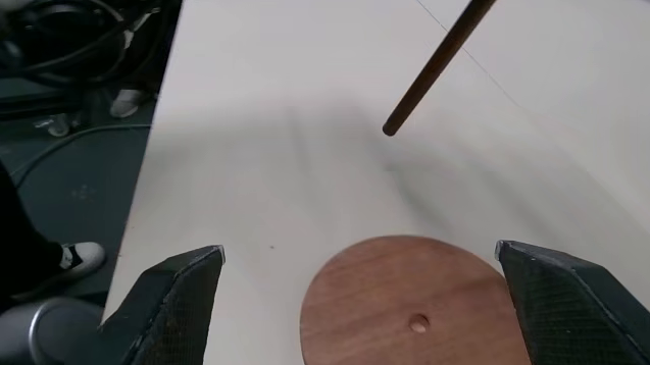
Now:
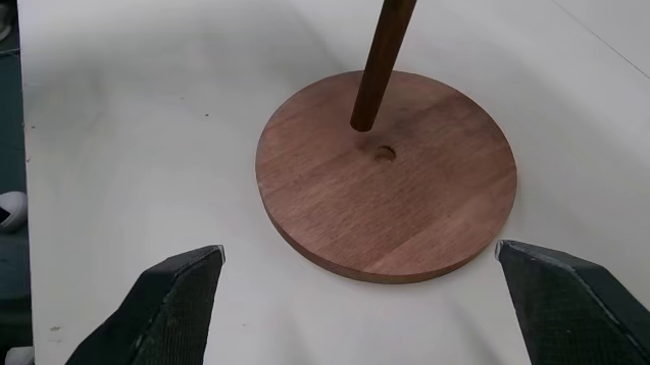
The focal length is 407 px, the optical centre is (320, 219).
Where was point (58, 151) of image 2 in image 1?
[145, 253]
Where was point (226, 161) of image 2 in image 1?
[277, 294]
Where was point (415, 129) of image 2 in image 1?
[452, 304]
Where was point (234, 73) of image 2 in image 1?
[303, 213]
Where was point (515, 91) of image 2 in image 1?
hidden
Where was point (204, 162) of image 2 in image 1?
[259, 291]
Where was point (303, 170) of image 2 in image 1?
[342, 321]
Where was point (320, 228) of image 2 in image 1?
out of view
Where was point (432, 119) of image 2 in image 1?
[469, 296]
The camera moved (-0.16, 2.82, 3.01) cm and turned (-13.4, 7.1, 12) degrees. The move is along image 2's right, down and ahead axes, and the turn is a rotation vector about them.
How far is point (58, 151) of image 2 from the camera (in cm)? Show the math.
In image 1: (145, 253)
Lens distortion: small
Without the rotation = (145, 253) rotated by (13.4, -7.1, -12) degrees = (84, 201)
Shift in y = 201 - 151 = 50 px
Pixels from centre = 201 - 219 = -18 px
Depth = (focal length * move down - pixels from centre * move ahead) / shift = (407 * 2.82 - (-18) * 3.01) / 50 = (1147.74 - (-54.18)) / 50 = 1201.92 / 50 = 24.0 cm
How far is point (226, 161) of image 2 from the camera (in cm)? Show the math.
In image 1: (277, 294)
Lens distortion: small
Without the rotation = (277, 294) rotated by (13.4, -7.1, -12) degrees = (233, 212)
Shift in y = 212 - 161 = 51 px
Pixels from centre = 212 - 219 = -7 px
Depth = (focal length * move down - pixels from centre * move ahead) / shift = (407 * 2.82 - (-7) * 3.01) / 51 = (1147.74 - (-21.07)) / 51 = 1168.81 / 51 = 22.9 cm
